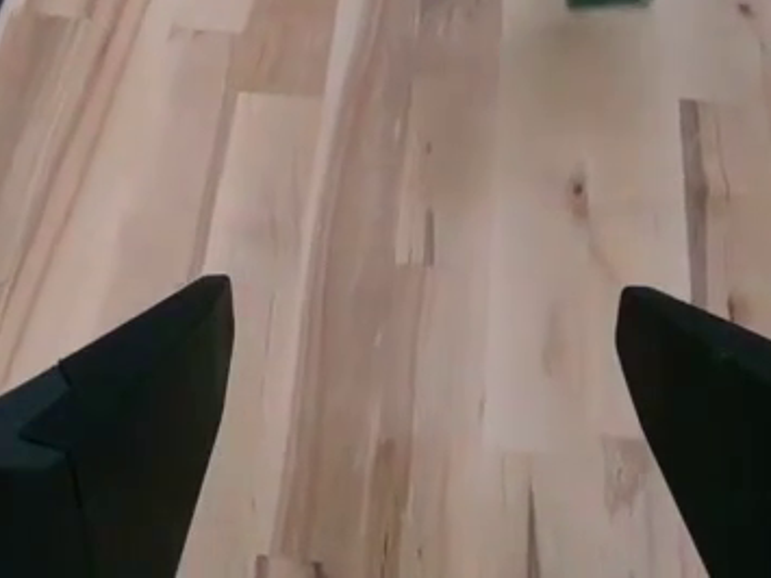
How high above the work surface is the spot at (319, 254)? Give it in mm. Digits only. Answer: 0
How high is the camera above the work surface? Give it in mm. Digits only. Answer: 313
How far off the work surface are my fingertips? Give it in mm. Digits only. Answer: 205
